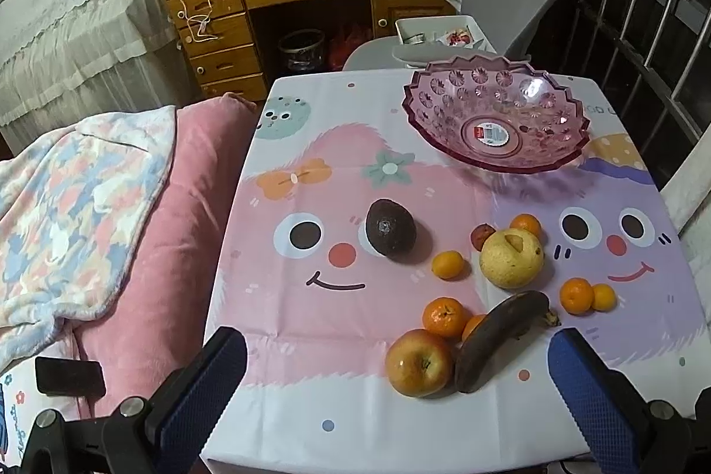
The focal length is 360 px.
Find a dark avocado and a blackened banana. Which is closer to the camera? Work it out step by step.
Dark avocado: pixel (390, 226), depth ≈ 39.7 cm
Blackened banana: pixel (498, 339), depth ≈ 31.7 cm
Depths: 31.7 < 39.7
Closer to the camera: blackened banana
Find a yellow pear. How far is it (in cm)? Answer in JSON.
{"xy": [511, 258], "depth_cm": 35.9}
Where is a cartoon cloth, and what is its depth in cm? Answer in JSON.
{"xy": [337, 394], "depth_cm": 34.7}
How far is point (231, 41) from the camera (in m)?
1.244
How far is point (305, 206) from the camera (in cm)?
47.8
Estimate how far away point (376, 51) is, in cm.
104.6
